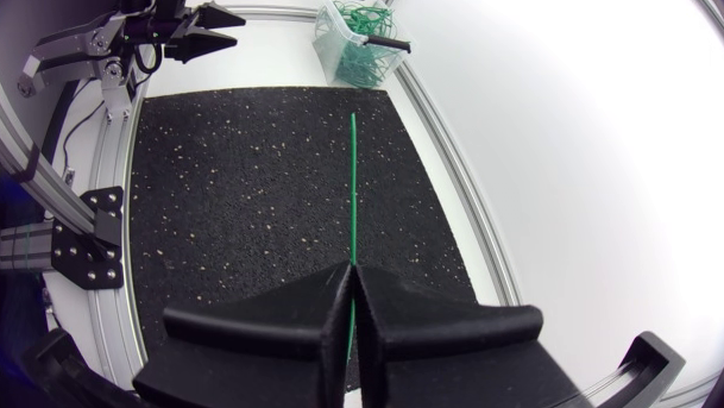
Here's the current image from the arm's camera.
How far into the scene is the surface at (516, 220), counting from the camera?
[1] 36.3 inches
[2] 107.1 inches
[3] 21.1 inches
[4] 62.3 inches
3

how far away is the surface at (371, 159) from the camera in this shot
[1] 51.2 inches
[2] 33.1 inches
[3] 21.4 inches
3

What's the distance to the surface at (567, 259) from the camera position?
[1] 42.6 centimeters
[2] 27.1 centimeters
1

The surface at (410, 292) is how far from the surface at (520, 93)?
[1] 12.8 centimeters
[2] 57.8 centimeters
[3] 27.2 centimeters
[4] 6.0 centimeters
2

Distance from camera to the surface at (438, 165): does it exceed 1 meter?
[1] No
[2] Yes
1

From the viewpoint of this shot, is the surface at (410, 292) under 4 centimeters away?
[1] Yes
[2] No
2

